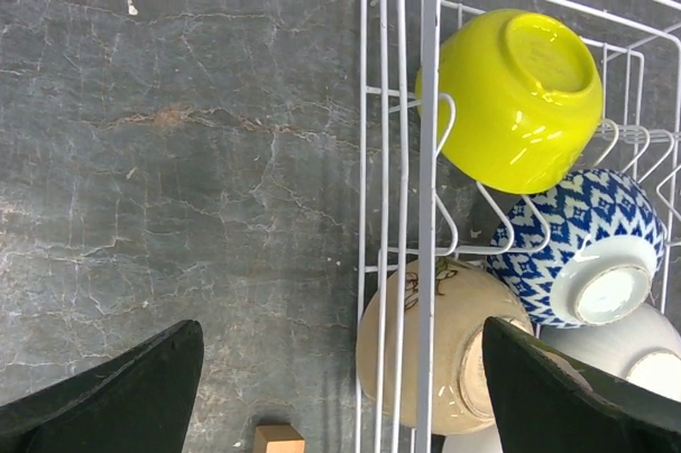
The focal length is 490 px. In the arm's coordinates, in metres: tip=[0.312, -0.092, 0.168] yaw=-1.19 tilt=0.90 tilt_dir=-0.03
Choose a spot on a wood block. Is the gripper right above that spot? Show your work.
Wood block: at (277, 445)
Where the gripper would land: (222, 284)
Gap right in the picture ≈ 0.026 m
Gap up in the picture ≈ -0.097 m
Picture right, in the arm's axes = (cos(yaw), sin(yaw)) = (cos(-1.19), sin(-1.19)) = (0.372, -0.928)
Picture up, in the arm's axes = (-sin(yaw), cos(yaw)) = (0.928, 0.372)
Move = gap right × picture right + gap up × picture up = 0.026 × (0.372, -0.928) + (-0.097) × (0.928, 0.372) = (-0.080, -0.060) m
Goal = tip + move = (0.312, -0.092) + (-0.080, -0.060) = (0.232, -0.152) m
Length of the move = √((-0.080)² + (-0.060)²) = 0.100 m
Lined up (within 0.02 m)? 0.100 ≥ 0.02, so no
